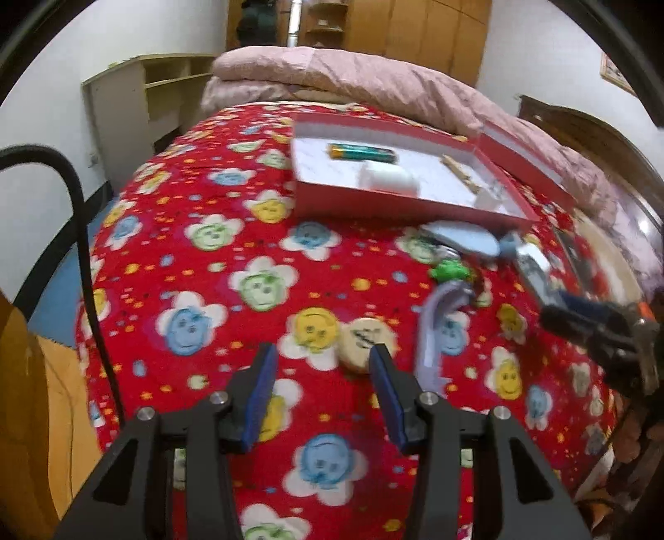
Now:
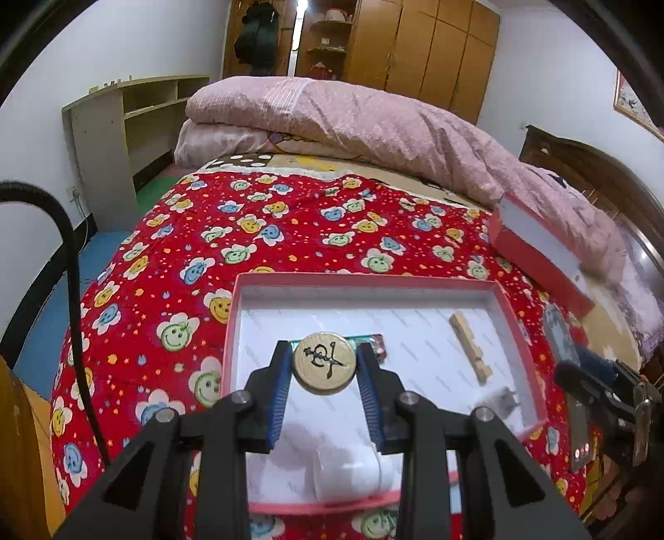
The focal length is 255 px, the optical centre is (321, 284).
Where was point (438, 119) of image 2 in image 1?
[428, 75]
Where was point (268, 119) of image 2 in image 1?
[286, 73]
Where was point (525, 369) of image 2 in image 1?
[508, 193]
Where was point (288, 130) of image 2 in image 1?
[302, 82]
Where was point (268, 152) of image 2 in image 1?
[287, 99]
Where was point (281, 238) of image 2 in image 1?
hidden
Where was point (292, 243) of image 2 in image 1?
hidden
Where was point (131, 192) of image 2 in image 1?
[150, 154]
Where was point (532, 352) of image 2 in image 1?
hidden
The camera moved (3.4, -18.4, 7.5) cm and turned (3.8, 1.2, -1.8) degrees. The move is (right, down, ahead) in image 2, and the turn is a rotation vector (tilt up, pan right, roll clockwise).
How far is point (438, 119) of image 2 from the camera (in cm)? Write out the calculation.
Same point in image 1: (428, 75)
Lens distortion: too large to triangulate
Estimated depth ≈ 57.8 cm
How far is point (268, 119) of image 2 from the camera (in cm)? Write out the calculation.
Same point in image 1: (286, 73)
Lens distortion: too large to triangulate
Estimated depth ≈ 52.2 cm
